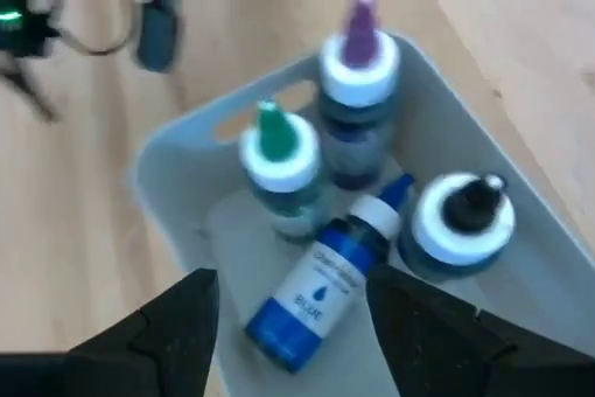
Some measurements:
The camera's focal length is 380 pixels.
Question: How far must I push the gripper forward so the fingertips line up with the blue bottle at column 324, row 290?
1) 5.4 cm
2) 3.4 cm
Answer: 1

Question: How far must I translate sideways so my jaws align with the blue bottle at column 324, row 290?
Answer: 2.0 cm right

